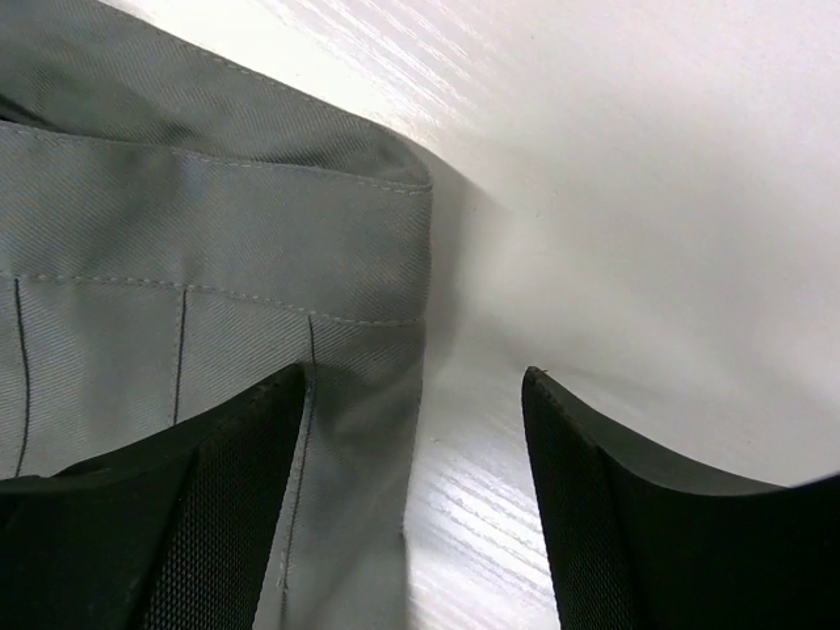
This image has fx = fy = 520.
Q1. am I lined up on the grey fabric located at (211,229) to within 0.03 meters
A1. no

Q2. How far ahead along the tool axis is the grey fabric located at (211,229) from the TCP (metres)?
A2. around 0.031 meters

